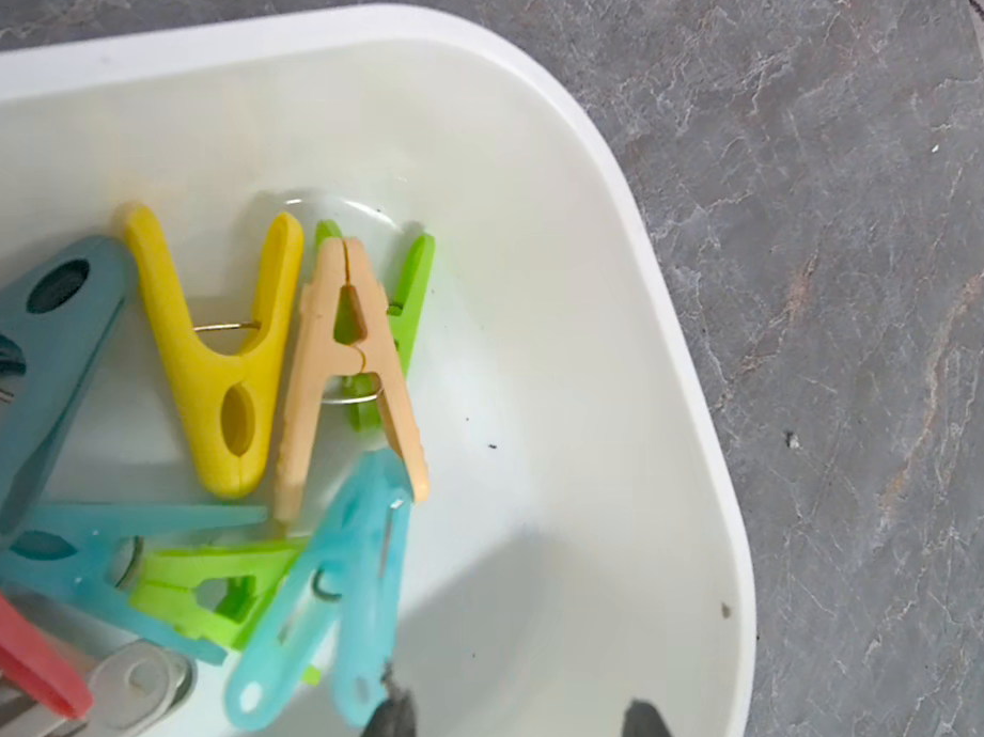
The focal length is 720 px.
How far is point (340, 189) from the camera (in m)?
0.172
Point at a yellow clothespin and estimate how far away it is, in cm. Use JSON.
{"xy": [221, 386], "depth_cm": 14.6}
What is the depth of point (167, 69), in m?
0.101
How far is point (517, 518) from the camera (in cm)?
19.7
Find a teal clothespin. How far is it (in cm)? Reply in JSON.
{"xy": [58, 559], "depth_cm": 12.6}
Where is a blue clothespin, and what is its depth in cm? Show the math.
Pixel: (342, 585)
Edge pixels: (288, 573), (395, 633)
Span in pixels = sqrt((395 - 288)^2 + (633 - 573)^2) = 123 px
Physical span: about 2.5 cm
Distance = focal length * physical span / span in pixels = 720 * 2.5 / 123 = 14.6 cm
